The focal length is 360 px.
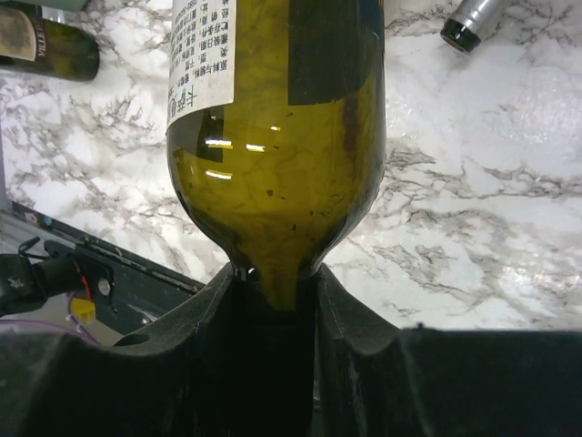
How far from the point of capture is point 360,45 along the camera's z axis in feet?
0.34

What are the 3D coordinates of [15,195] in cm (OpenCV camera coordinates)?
(-56.4, -5.2, 71.2)

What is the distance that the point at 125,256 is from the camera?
0.56 metres

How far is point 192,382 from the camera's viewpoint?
0.06 metres

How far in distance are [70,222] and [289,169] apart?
2.171ft

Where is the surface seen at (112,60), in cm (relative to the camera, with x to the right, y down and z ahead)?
(-25.7, -22.7, 50.0)

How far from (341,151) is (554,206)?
259 millimetres

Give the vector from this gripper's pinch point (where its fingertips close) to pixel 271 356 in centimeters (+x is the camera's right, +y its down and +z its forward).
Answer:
(-0.1, 2.1, -4.2)

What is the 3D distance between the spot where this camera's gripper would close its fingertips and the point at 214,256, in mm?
331

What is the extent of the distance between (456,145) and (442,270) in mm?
113

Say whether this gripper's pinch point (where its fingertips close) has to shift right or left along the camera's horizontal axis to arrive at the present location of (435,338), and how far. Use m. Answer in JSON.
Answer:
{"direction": "right", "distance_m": 0.019}

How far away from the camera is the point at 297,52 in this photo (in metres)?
0.09

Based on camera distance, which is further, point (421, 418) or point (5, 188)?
point (5, 188)

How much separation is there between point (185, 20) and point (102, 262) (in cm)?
57.7

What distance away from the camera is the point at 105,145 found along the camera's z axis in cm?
53.9

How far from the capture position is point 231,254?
0.11m

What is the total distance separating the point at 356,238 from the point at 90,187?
1.492ft

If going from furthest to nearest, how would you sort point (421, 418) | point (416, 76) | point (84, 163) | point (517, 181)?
point (84, 163) → point (416, 76) → point (517, 181) → point (421, 418)

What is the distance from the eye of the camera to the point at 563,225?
275mm

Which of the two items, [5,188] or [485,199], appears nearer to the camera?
[485,199]

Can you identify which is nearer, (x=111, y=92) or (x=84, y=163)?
(x=111, y=92)

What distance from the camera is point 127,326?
58.5cm

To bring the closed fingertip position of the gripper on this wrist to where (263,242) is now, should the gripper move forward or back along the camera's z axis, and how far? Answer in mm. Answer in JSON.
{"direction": "back", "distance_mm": 46}

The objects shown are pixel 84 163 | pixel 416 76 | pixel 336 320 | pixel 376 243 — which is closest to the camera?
pixel 336 320

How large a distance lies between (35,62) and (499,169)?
54.5 centimetres

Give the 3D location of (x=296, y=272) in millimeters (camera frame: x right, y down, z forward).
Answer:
(1, 16, 109)

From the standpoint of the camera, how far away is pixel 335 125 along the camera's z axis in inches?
3.84
